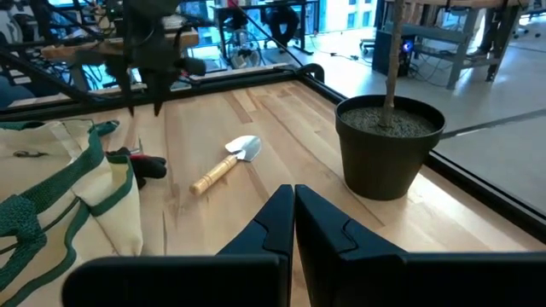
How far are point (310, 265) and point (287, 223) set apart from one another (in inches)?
0.74

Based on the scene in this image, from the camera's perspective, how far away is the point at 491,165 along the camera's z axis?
5.805 ft

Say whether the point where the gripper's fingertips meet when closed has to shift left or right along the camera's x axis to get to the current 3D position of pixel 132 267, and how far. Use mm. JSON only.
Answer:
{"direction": "left", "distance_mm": 28}

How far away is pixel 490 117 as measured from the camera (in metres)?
2.329

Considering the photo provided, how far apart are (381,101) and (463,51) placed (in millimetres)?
3123

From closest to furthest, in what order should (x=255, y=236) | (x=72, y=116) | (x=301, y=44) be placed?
1. (x=255, y=236)
2. (x=72, y=116)
3. (x=301, y=44)

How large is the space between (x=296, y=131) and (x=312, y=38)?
15.442 ft

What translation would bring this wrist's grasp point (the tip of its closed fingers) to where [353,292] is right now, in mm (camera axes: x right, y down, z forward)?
(5, 9, -55)

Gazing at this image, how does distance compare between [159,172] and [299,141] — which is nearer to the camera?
[159,172]

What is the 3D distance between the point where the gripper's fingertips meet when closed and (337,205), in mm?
242

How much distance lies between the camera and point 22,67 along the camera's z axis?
0.547 m

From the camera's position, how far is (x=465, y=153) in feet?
6.237

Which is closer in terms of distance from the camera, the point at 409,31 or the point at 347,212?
the point at 347,212

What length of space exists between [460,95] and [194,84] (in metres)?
2.929

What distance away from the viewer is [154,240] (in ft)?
0.985

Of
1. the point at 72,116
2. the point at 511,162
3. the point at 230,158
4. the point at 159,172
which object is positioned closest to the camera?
the point at 159,172

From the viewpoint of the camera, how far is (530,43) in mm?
3808

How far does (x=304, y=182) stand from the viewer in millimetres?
377

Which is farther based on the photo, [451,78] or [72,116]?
[451,78]

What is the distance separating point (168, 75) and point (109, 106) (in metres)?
0.292

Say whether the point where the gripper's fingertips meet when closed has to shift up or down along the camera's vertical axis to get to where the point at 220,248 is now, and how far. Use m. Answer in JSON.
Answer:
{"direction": "down", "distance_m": 0.082}

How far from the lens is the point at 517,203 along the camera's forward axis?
306 mm

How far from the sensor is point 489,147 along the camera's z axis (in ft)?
6.395

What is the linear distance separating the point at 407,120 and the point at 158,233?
1.037 ft

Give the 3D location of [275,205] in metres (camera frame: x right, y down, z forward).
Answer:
(0.001, 0.016, 0.086)

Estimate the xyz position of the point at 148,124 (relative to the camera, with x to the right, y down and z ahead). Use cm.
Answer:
(-24.7, -5.4, 55.2)

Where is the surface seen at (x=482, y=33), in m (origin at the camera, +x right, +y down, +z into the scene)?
(2.319, -1.306, 3.031)
